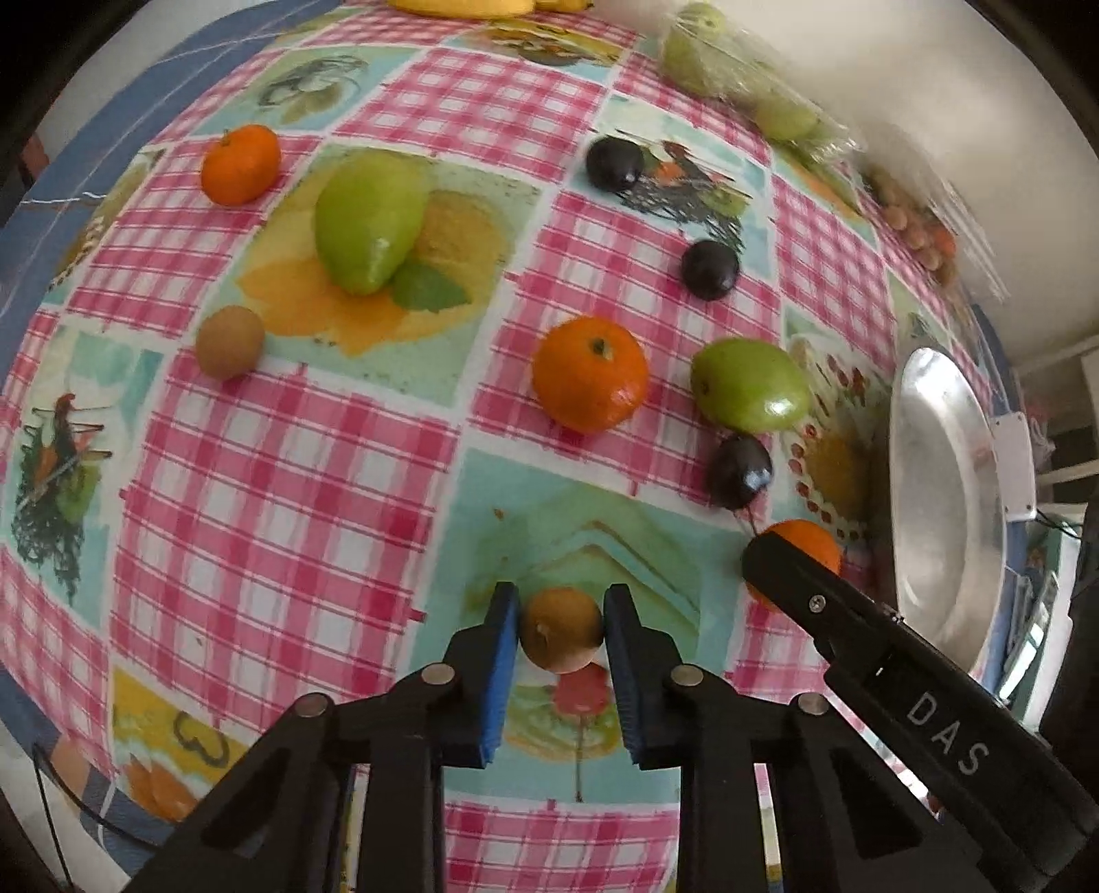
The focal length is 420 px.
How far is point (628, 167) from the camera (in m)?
0.15
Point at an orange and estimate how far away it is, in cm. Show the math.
Pixel: (589, 370)
Opposite edges: (563, 322), (615, 425)
Apparent span = √((615 − 563)² + (425 − 322)²) = 115 px
Actual span ≈ 3.5 cm
Distance from the camera = focal length × actual span / apparent span = 420 × 3.5 / 115 = 12.8 cm
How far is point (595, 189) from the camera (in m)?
0.17
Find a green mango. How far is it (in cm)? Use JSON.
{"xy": [368, 218], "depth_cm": 10.6}
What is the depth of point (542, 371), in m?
0.12
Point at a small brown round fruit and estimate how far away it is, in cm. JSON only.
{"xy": [562, 622], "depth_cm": 11.1}
